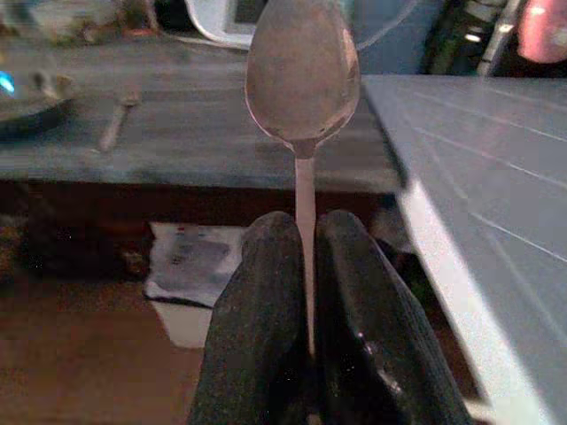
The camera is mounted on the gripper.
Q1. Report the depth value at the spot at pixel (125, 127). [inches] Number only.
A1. 15.4

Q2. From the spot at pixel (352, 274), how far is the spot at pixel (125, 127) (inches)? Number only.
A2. 15.2

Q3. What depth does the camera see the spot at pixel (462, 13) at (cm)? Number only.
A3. 64.9

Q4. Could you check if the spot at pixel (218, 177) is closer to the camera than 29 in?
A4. yes

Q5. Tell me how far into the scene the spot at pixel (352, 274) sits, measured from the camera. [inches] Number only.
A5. 2.7

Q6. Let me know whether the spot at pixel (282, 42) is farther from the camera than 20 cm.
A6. no

